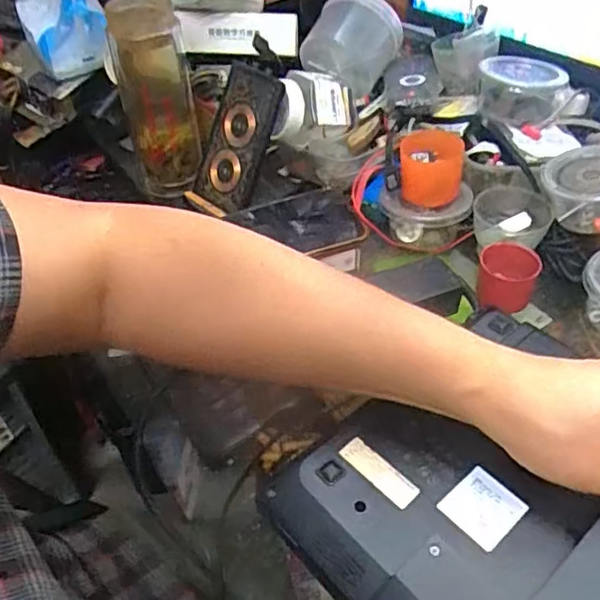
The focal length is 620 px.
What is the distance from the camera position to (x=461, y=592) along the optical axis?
304 mm

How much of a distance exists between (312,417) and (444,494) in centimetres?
18.7

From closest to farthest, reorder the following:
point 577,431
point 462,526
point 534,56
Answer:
point 577,431 → point 462,526 → point 534,56

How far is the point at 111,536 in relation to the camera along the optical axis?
0.564 m

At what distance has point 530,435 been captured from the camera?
0.314m

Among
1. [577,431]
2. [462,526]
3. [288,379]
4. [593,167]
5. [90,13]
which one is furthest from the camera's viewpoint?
[90,13]

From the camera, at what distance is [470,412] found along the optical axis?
13.09 inches

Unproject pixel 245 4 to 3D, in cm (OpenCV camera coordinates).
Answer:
(-5.3, -28.8, 60.2)

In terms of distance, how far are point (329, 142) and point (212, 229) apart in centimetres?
25.4

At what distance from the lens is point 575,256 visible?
0.519 metres

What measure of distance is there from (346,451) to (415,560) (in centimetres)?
7.7

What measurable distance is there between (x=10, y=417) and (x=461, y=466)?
83.3cm

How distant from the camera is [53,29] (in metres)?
0.693

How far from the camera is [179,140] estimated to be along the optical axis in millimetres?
607

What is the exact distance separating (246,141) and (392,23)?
0.195m

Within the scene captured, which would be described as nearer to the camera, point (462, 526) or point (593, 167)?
point (462, 526)

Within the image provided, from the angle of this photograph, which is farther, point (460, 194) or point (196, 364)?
point (460, 194)

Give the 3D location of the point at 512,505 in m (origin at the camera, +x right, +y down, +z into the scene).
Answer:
(0.118, 0.114, 0.343)

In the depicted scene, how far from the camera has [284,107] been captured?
56.4cm

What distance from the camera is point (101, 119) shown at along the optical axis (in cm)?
71.3

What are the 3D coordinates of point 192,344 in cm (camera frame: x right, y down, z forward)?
(-6.4, 2.7, 36.8)

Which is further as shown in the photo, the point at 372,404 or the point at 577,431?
the point at 372,404

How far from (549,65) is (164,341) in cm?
42.3
